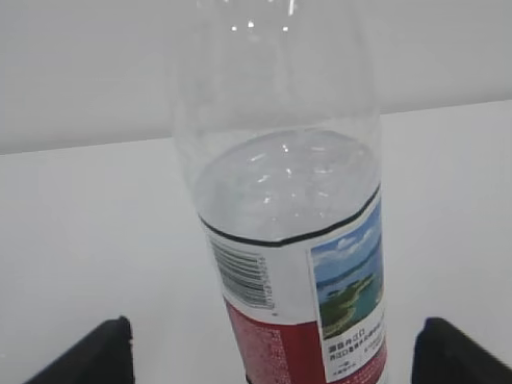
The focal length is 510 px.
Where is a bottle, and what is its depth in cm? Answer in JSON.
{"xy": [277, 117], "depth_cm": 46.9}
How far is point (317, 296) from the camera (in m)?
0.162
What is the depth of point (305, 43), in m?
0.427
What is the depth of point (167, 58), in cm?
44.1
